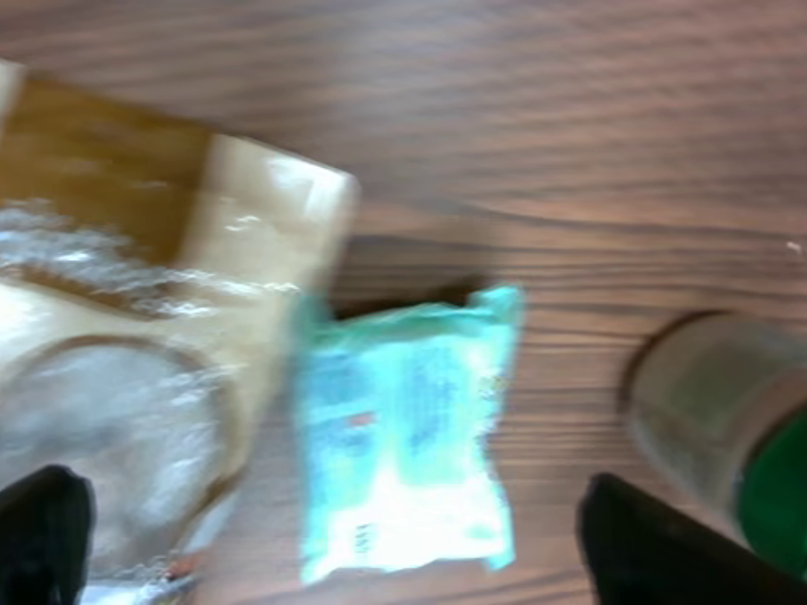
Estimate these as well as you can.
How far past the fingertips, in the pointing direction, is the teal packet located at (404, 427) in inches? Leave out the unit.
2.8
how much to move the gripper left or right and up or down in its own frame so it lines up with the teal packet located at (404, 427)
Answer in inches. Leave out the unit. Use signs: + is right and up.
[+1.0, -1.6]
